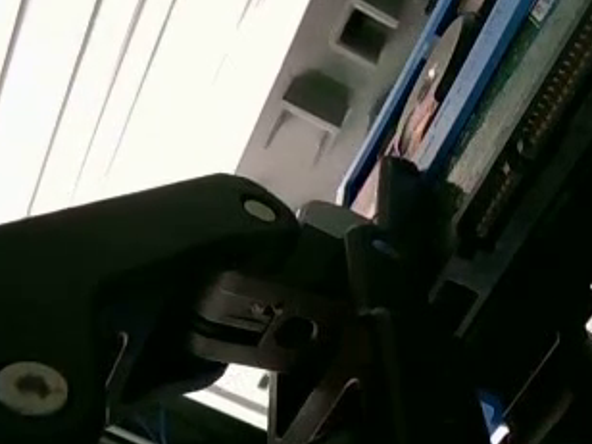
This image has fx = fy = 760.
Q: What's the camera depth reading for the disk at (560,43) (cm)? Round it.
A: approx. 11 cm
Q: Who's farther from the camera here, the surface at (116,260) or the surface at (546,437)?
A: the surface at (546,437)
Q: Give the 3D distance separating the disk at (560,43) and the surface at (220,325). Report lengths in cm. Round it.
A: approx. 6 cm
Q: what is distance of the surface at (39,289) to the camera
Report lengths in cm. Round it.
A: approx. 9 cm
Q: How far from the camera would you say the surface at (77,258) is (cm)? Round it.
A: approx. 9 cm
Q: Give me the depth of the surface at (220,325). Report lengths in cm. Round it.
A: approx. 11 cm
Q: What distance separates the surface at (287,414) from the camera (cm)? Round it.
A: approx. 11 cm
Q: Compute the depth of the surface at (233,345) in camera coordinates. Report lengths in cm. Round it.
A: approx. 11 cm
